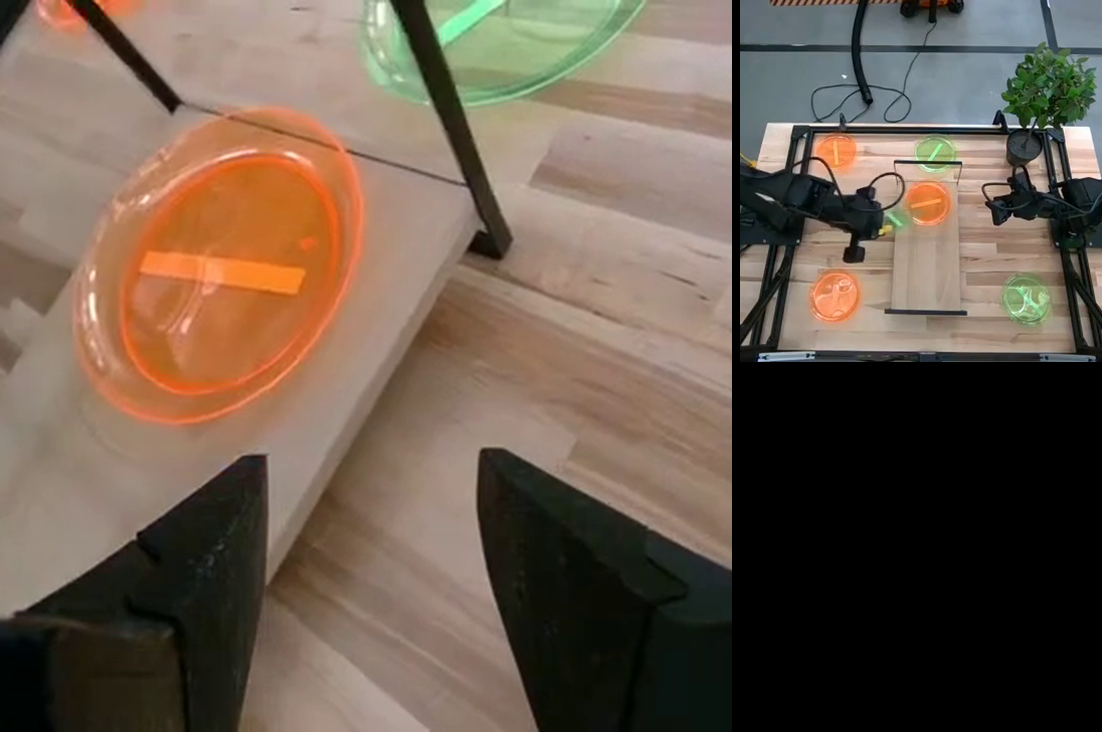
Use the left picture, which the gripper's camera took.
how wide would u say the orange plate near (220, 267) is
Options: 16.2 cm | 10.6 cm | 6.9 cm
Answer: 16.2 cm
